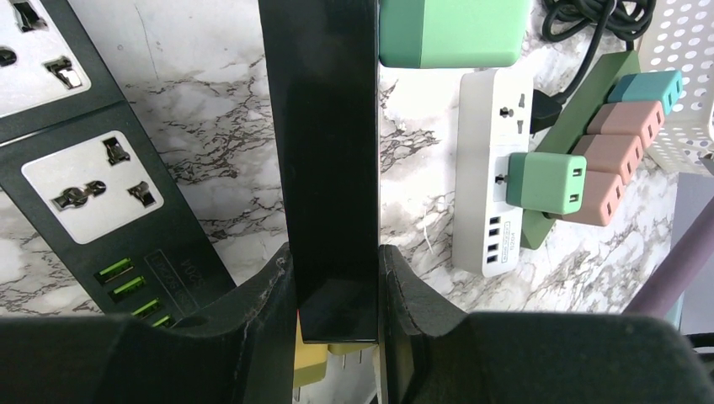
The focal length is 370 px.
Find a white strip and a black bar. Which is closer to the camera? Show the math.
White strip: at (492, 126), depth ≈ 26.2 cm
Black bar: at (320, 126), depth ≈ 10.6 cm
Compare the depths: 10.6 < 26.2
Answer: black bar
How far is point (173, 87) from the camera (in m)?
0.173
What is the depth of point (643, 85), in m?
0.330
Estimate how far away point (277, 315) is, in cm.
9.4
